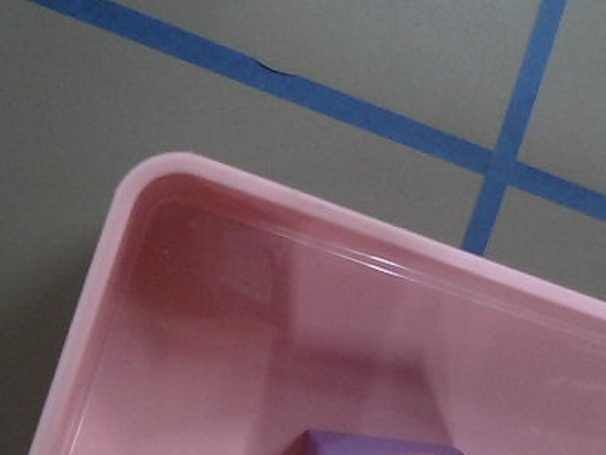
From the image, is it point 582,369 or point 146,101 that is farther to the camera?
point 582,369

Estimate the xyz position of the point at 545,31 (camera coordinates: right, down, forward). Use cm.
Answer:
(9.4, -7.6, 27.9)

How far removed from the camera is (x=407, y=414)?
27.4cm

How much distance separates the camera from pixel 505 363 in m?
0.282

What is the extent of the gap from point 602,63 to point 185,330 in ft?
0.631

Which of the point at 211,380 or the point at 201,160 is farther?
the point at 211,380

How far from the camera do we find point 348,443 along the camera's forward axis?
0.261 meters

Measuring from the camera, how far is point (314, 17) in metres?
0.258

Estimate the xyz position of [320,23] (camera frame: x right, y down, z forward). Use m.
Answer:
(0.006, -0.074, 0.259)

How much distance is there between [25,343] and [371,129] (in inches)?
5.73

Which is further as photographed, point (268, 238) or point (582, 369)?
point (582, 369)

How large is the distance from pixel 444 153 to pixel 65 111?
0.140m

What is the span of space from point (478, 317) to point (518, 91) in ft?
0.292

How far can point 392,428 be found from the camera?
273 mm

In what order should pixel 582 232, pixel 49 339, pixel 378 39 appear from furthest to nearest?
pixel 582 232 > pixel 378 39 > pixel 49 339

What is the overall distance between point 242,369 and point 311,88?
106 mm

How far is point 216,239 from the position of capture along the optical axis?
253mm

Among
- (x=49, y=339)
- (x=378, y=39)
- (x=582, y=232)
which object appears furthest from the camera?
(x=582, y=232)

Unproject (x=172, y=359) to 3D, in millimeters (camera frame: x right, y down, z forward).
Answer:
(-47, 47, 252)

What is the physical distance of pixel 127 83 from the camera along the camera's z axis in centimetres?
24.4

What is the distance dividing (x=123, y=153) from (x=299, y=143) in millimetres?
63

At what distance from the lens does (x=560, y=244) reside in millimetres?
287

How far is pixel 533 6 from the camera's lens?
27.7 cm
